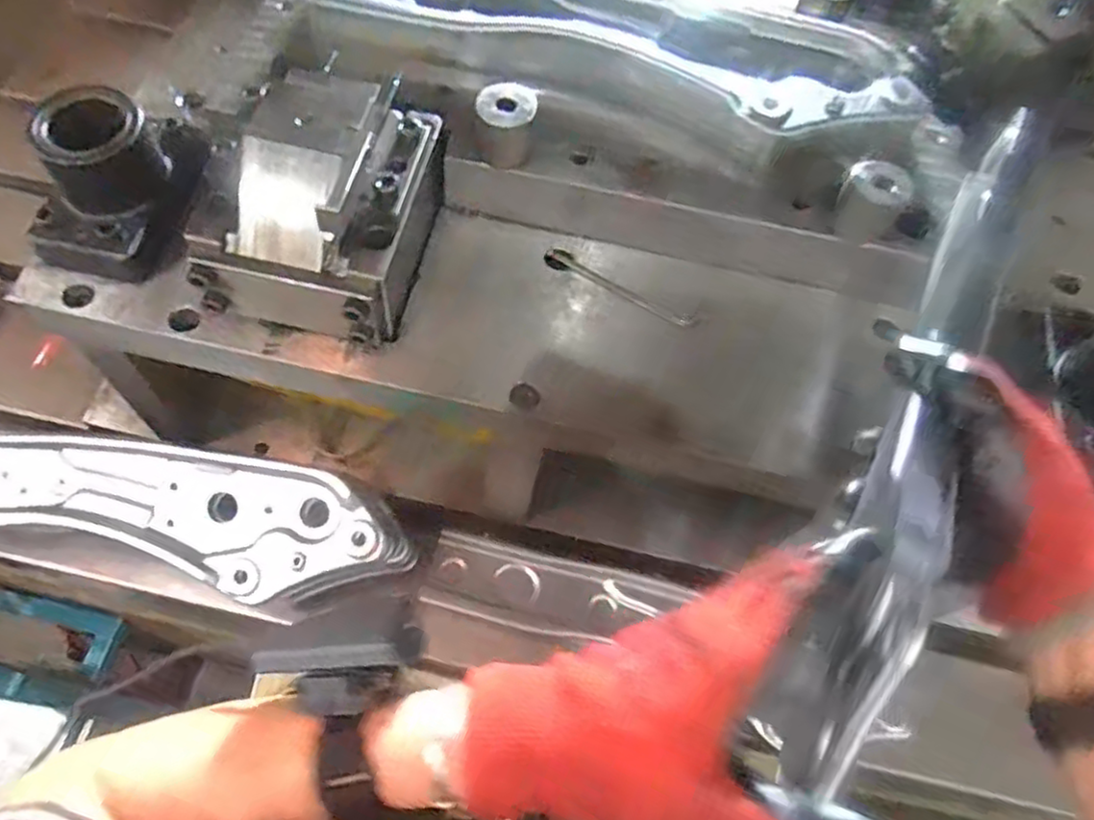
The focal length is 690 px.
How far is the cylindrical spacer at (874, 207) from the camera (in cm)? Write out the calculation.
Endpoints: (868, 159), (868, 243)
True size: about 5.6 cm
Size in the image = 243 - 159 = 84 px
Depth = focal length * true size / size in the image = 690 * 5.6 / 84 = 46.0 cm
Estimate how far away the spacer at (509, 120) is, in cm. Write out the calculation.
Endpoints: (506, 82), (506, 169)
True size: about 6.0 cm
Size in the image = 169 - 82 = 87 px
Depth = focal length * true size / size in the image = 690 * 6.0 / 87 = 47.6 cm
